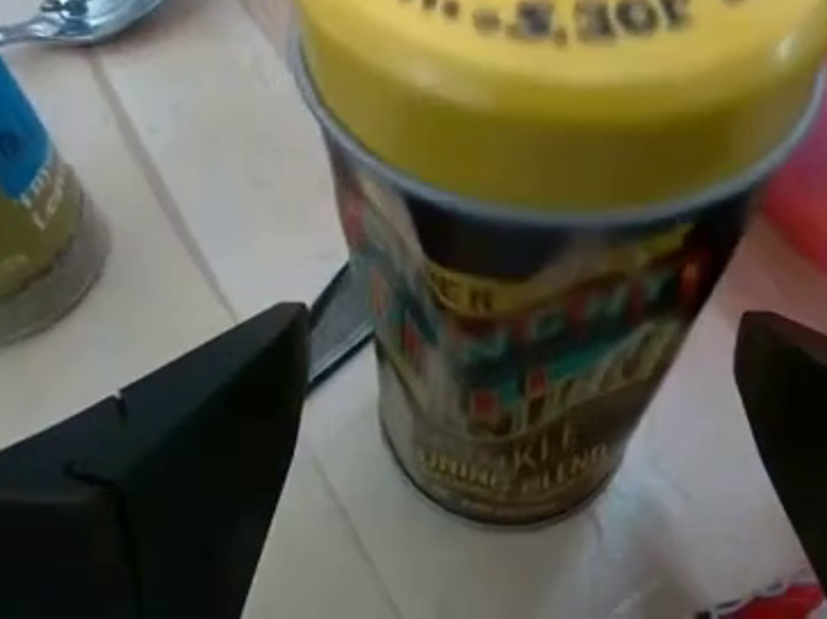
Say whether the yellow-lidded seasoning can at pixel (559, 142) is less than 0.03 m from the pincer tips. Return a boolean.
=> False
